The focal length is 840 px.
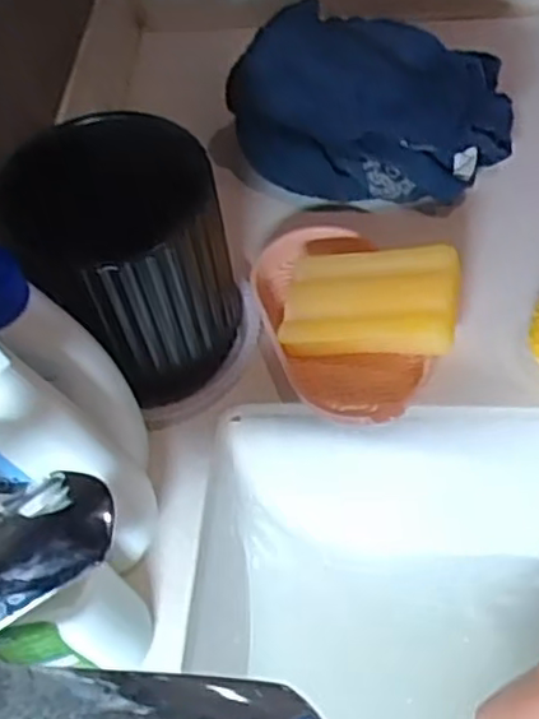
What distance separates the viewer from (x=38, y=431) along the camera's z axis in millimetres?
352

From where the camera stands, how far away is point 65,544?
0.838 feet

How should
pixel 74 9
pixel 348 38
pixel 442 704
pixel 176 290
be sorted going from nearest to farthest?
pixel 176 290 → pixel 442 704 → pixel 348 38 → pixel 74 9

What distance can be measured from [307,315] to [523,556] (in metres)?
0.211

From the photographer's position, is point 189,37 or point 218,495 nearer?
point 218,495

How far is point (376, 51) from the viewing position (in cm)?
54.5

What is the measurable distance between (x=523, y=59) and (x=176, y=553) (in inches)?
20.11

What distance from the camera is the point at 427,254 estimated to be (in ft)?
1.662

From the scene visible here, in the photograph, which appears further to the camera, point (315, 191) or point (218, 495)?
point (315, 191)

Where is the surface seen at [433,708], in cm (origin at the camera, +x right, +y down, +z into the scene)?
(9.9, 21.1, 49.5)

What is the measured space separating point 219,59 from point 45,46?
15.1cm

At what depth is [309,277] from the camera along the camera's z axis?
53.2 centimetres

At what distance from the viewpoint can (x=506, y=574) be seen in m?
0.537

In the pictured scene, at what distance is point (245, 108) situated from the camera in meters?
0.573

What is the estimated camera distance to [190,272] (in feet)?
1.472

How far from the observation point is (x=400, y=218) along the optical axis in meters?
0.600

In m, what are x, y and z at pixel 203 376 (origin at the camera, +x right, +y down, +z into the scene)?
(-0.041, 0.011, 0.520)

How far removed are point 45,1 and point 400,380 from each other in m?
0.459

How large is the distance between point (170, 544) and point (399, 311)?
0.616ft

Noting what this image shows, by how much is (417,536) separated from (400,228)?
21.7 centimetres

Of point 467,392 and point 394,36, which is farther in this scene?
point 394,36

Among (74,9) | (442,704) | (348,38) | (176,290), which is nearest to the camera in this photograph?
(176,290)

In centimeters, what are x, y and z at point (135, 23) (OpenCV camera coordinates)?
(-10.8, -27.2, 70.3)
